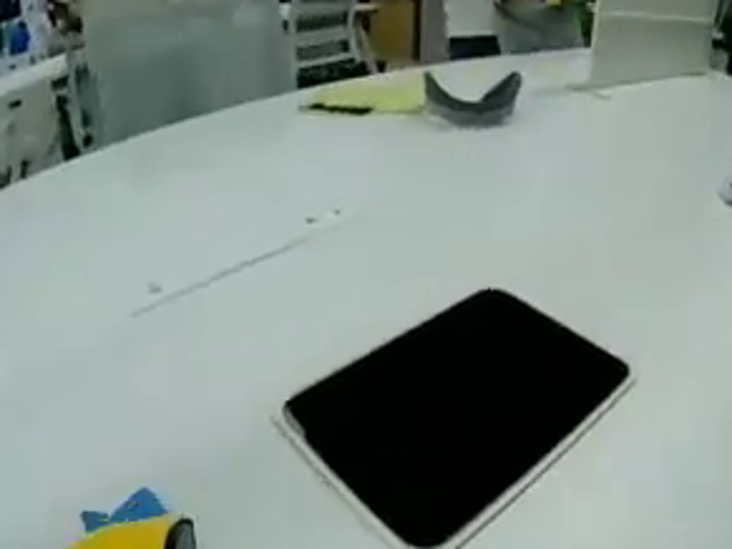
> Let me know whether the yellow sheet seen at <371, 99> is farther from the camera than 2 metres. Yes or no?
no
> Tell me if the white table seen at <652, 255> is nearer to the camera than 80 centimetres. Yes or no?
yes
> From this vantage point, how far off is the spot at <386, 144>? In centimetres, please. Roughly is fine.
around 83 centimetres
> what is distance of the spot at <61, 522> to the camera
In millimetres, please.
around 305 millimetres
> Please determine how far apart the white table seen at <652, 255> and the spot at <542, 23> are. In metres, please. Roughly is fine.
around 1.34 metres
